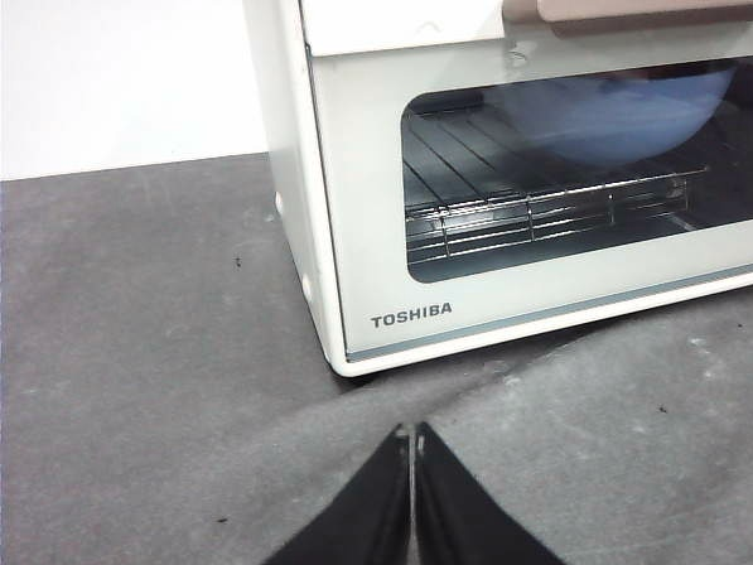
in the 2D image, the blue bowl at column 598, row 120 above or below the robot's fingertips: above
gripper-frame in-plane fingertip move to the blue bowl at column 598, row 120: right by 4 inches, up by 2 inches
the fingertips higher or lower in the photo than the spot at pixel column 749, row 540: higher
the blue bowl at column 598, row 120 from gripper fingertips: 10 inches
